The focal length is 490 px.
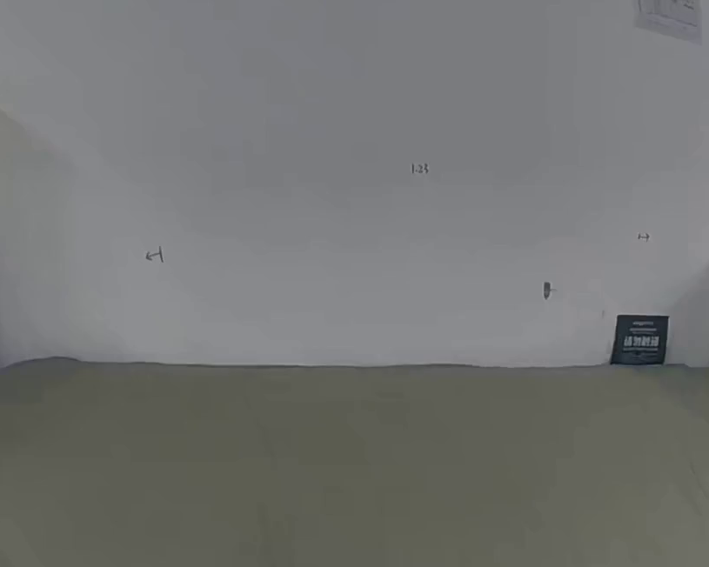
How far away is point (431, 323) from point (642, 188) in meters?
0.66

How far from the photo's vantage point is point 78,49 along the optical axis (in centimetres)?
105.2

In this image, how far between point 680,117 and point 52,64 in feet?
5.32

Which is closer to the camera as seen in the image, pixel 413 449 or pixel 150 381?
pixel 413 449

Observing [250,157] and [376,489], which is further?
[250,157]

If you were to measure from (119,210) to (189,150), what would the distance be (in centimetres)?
23.3

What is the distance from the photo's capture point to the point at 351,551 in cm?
53.5

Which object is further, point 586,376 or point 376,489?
point 586,376

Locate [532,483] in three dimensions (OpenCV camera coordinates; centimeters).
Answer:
(27.2, 29.5, 67.1)

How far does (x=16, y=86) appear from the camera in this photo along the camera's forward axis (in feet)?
3.49

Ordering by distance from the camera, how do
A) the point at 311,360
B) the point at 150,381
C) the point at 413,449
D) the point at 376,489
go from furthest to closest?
the point at 311,360, the point at 150,381, the point at 413,449, the point at 376,489

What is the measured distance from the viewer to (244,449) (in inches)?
30.48

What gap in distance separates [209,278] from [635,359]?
3.801 feet

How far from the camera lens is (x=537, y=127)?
1105 millimetres

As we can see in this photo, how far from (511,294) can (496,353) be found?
0.517 ft

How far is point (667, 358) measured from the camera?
122.6 cm

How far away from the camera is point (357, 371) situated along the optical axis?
1129 mm

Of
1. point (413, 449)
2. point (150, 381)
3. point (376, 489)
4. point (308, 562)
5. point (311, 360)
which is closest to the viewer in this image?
point (308, 562)

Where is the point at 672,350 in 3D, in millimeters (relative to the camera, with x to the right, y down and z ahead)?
(915, 166, 1222)

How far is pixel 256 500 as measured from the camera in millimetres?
635

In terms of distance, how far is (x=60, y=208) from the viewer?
1137 mm

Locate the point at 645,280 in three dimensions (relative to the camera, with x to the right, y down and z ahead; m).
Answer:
(0.775, -0.030, 1.182)

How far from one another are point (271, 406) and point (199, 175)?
1.880 ft
